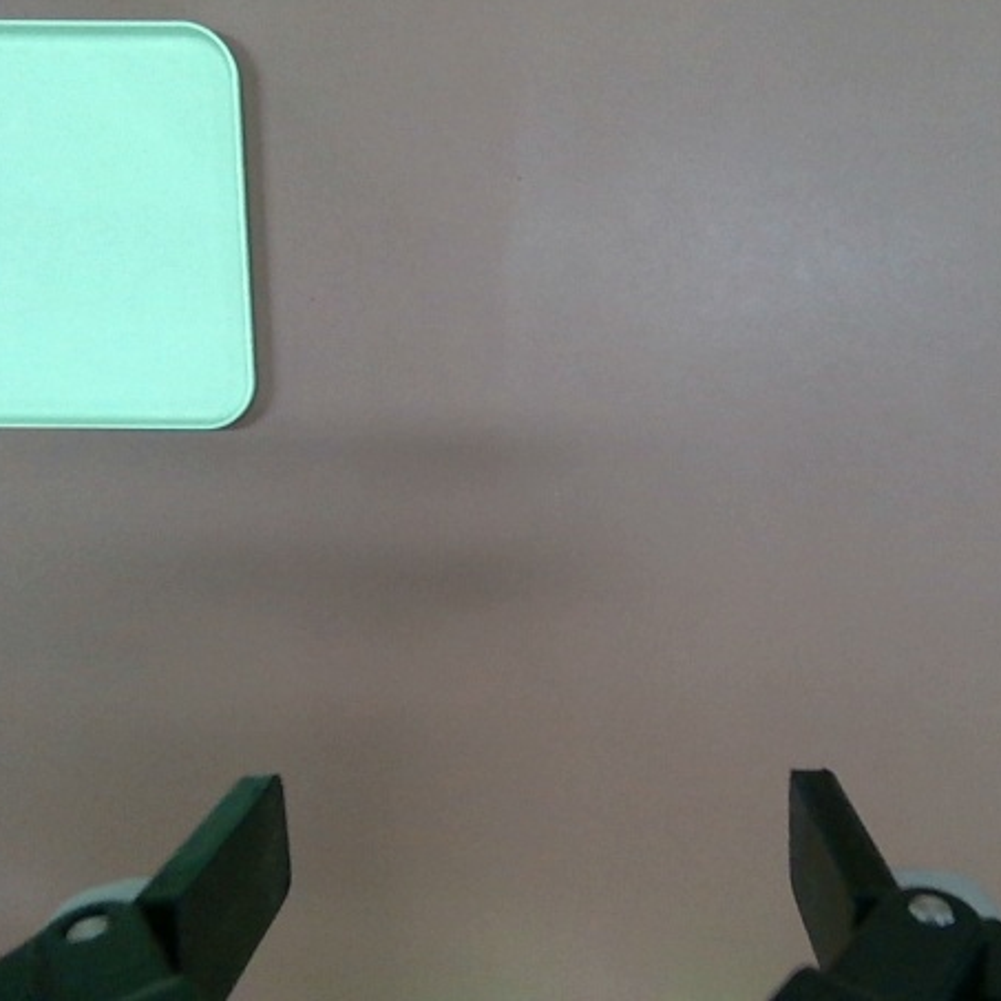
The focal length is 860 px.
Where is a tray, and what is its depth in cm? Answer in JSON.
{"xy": [67, 281], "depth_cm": 58.0}
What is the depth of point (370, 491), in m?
0.600
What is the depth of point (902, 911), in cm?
10.4
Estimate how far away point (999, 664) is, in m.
0.609
